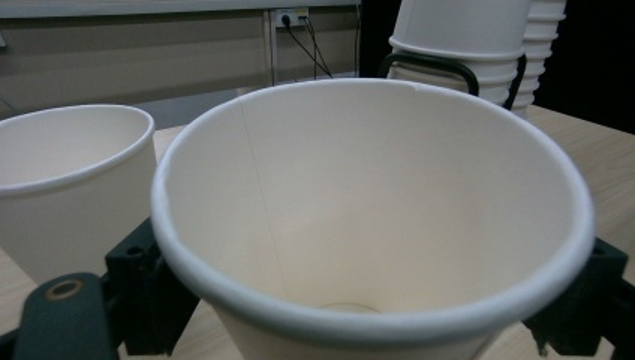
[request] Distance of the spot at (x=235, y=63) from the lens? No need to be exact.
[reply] About 1.55 m.
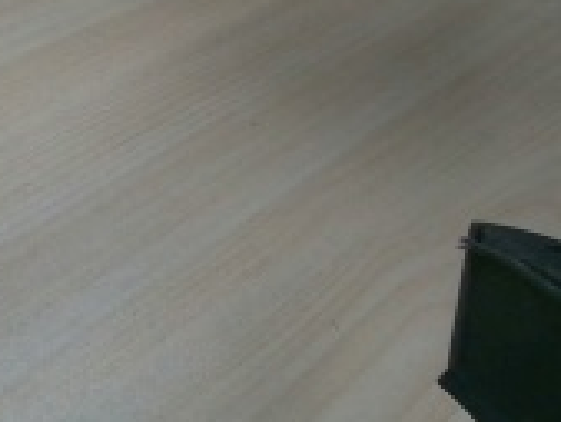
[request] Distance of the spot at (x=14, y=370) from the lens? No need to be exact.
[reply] About 0.13 m.
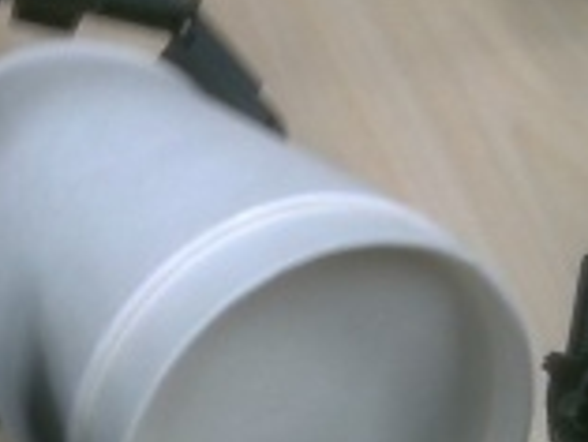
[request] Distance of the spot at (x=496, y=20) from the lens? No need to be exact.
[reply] About 0.36 m.
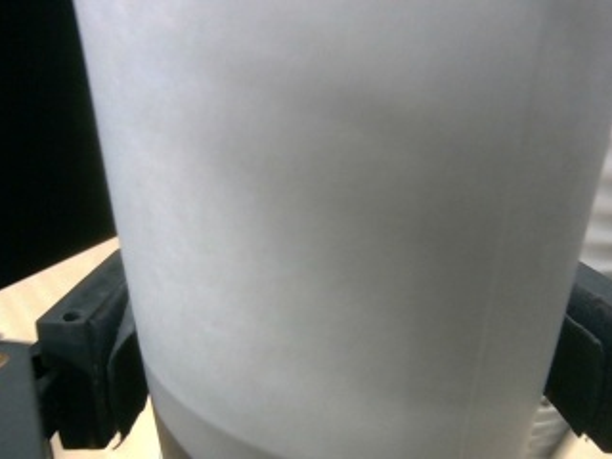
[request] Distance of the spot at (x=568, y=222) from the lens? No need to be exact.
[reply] About 0.05 m.
